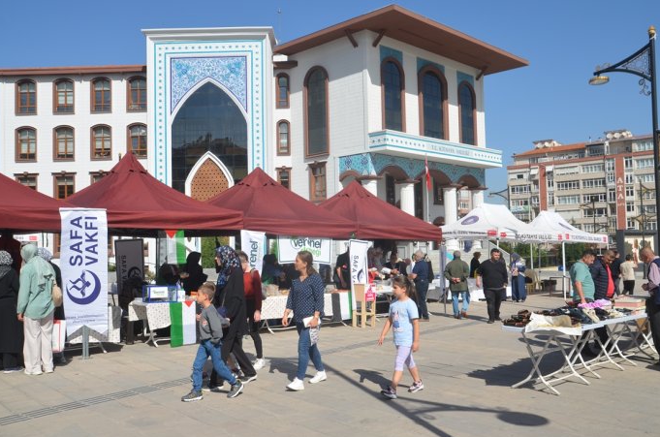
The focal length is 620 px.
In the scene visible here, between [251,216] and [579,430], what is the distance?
8539mm

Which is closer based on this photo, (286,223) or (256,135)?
(286,223)

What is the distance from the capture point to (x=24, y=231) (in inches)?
442

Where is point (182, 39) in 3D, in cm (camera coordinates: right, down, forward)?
(-864, -1052, 3619)

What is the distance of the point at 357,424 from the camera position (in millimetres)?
6105

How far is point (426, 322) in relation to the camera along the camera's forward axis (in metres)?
14.9

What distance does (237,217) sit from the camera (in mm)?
12463

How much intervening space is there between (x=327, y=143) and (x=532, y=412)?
29.9 metres

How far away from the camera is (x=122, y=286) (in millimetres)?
12322

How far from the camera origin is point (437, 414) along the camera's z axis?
6486mm

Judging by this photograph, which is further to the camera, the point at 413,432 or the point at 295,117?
the point at 295,117

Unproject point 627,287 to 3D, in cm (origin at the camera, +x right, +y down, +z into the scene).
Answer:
(950, 220, 1984)

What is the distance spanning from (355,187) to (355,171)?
16.6m

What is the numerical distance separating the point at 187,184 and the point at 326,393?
30.4 metres

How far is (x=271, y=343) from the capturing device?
37.8 ft

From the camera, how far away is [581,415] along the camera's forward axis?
6.45 m

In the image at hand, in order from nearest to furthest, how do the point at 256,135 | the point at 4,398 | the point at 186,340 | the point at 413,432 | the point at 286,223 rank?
1. the point at 413,432
2. the point at 4,398
3. the point at 186,340
4. the point at 286,223
5. the point at 256,135

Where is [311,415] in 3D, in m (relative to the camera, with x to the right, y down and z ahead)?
(-0.19, 2.06, 6.46)

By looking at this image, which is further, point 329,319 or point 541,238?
point 541,238

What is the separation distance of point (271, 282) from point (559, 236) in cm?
1112

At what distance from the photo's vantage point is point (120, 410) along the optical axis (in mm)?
6708

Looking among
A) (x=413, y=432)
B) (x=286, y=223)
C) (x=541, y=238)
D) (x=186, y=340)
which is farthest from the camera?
(x=541, y=238)

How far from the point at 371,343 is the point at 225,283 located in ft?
14.0
